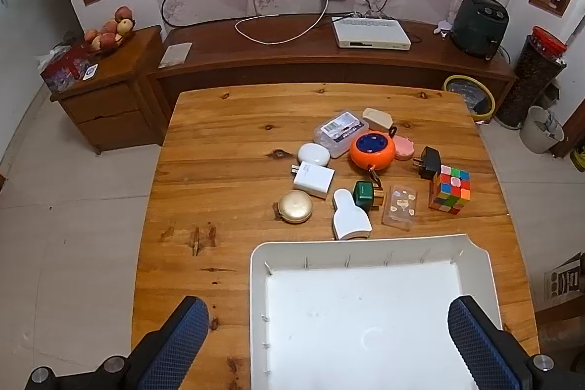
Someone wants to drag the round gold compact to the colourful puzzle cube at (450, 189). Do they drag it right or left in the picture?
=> right
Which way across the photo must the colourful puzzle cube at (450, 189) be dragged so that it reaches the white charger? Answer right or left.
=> left
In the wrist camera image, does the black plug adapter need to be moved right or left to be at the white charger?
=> left
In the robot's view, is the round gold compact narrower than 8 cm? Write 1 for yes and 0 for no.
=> 1
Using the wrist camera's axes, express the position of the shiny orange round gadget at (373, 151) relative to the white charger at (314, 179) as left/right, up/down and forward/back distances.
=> right by 9.5 cm, then up by 4.8 cm, then forward by 0.8 cm
